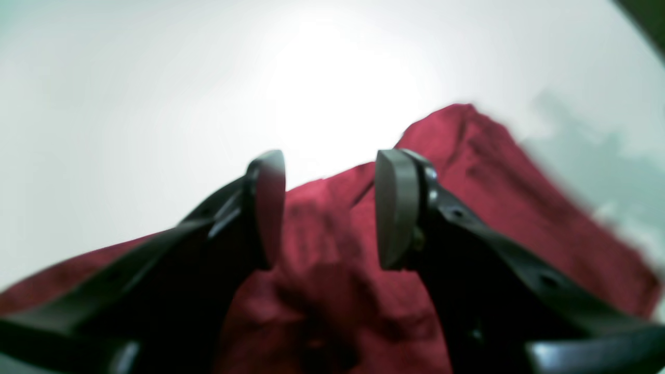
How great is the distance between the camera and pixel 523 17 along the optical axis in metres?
0.323

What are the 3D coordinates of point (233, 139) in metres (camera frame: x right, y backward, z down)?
(-0.067, -0.180, -0.032)

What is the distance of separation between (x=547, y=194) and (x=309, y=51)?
0.220 m

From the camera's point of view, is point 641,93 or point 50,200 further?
point 641,93

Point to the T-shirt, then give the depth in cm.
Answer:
[494, 207], 20.5 cm

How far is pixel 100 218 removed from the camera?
0.146 metres

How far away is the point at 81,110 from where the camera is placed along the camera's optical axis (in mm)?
168

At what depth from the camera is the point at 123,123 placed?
0.170 m

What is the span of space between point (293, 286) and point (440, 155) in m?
0.138

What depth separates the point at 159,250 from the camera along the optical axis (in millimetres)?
61

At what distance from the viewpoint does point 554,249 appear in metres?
0.202

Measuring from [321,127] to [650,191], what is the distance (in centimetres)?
29.7

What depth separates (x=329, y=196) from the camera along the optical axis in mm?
174

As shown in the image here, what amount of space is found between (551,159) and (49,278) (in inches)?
13.36

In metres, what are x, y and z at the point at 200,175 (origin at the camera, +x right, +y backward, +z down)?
(-0.081, -0.166, -0.008)

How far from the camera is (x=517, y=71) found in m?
0.276

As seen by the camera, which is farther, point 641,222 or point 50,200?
point 641,222
